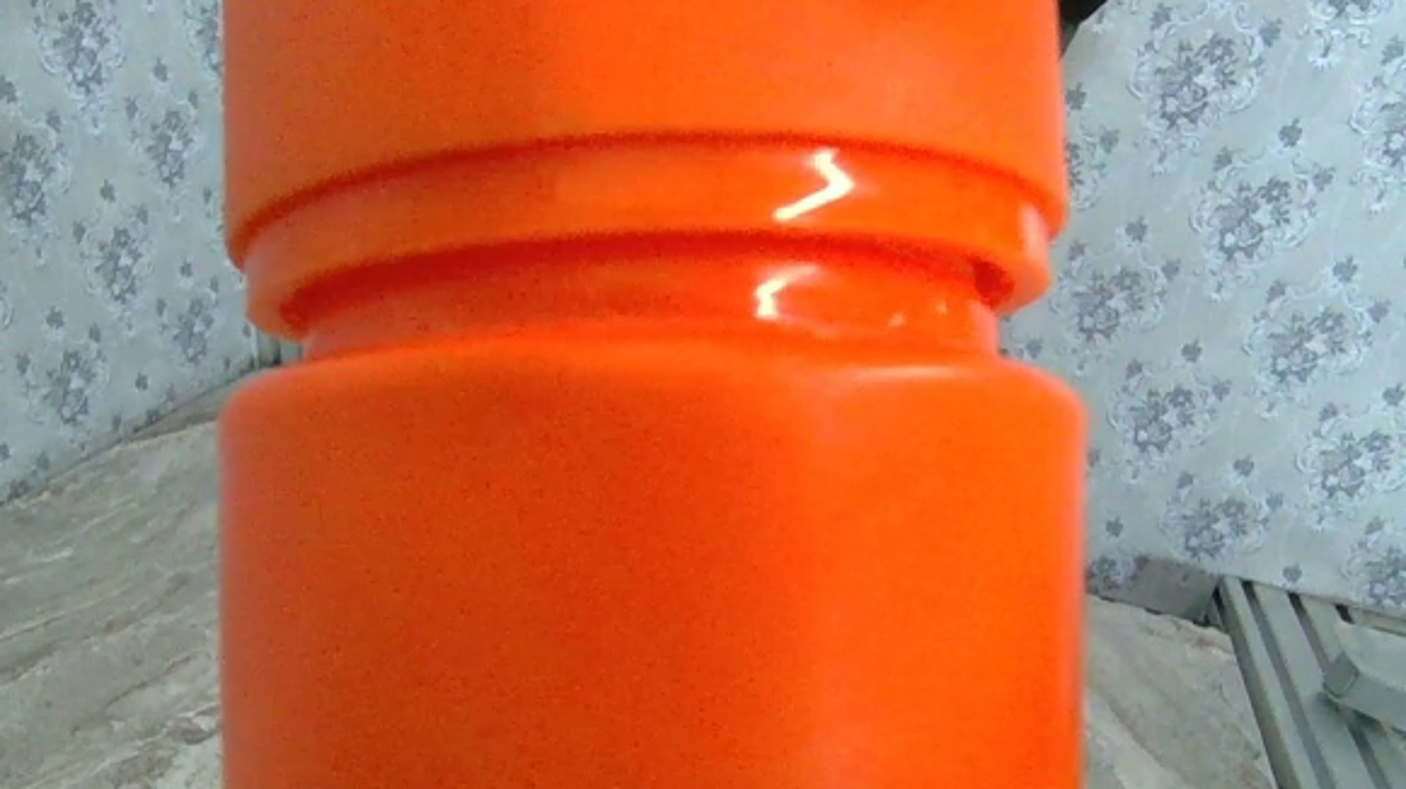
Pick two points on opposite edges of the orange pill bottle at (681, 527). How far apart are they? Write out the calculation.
True size ≈ 5.1 cm
Edges: (223, 527), (1080, 527)
Size in the image = 1080 − 223 = 857 px
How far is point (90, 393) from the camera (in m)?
0.618
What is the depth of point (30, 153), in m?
0.536
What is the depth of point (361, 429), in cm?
4.8
